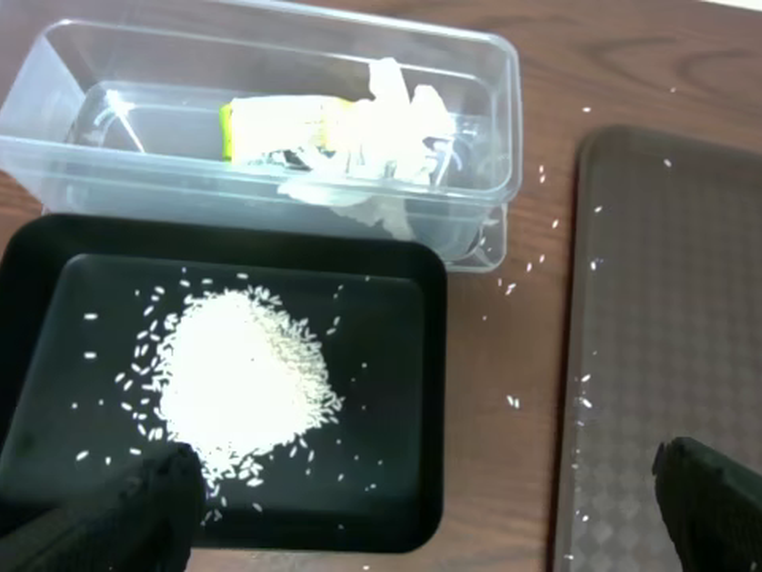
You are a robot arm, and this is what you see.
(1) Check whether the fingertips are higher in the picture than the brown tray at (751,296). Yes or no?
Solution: No.
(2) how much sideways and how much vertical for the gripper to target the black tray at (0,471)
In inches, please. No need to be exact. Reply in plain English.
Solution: Go 10 inches left and 6 inches down.
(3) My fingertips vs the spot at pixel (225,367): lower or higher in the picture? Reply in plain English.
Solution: In the picture, the fingertips appear lower than the spot at pixel (225,367).
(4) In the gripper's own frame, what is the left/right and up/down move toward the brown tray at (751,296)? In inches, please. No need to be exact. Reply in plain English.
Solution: Move 10 inches right and 4 inches down.
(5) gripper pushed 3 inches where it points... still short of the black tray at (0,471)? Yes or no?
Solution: yes
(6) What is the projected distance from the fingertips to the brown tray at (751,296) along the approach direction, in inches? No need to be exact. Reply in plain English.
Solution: Approximately 11 inches.
